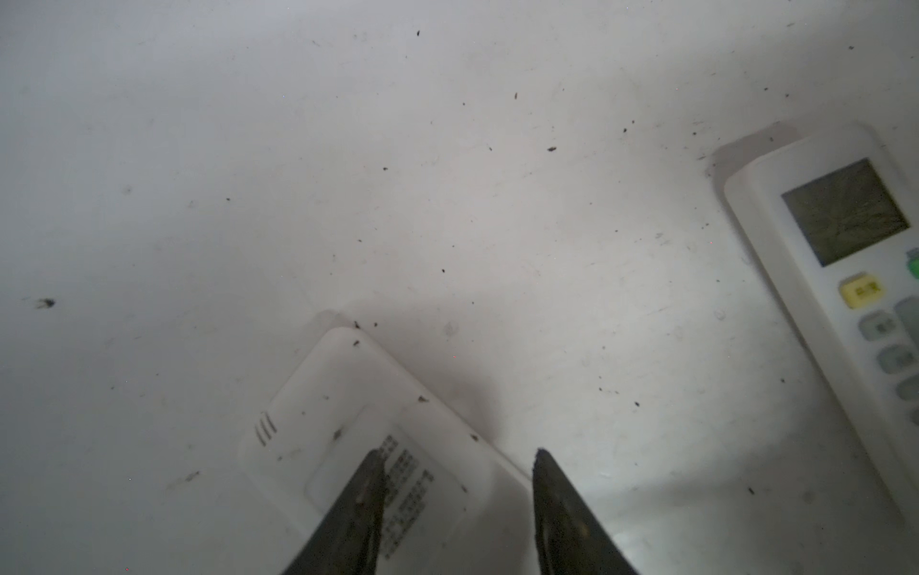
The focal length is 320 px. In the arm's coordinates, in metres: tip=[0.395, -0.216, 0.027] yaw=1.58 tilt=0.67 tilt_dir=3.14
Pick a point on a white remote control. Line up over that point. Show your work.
White remote control: pixel (824, 204)
Where the gripper would land: (454, 462)
Error right in the picture ~ 0.132 m
Error up in the picture ~ 0.077 m
Picture right, in the arm's axes = (cos(yaw), sin(yaw)) = (cos(1.58), sin(1.58)) = (-0.009, 1.000)
Picture up, in the arm's axes = (-sin(yaw), cos(yaw)) = (-1.000, -0.009)
Move = error right * picture right + error up * picture up = 0.132 * (-0.009, 1.000) + 0.077 * (-1.000, -0.009) = (-0.078, 0.131) m
Goal = tip + move = (0.395, -0.216) + (-0.078, 0.131) = (0.317, -0.085) m
Length of the move = sqrt((-0.078)**2 + 0.131**2) = 0.152 m
Lined up before moving (within 0.02 m)? 0.152 >= 0.02, so no
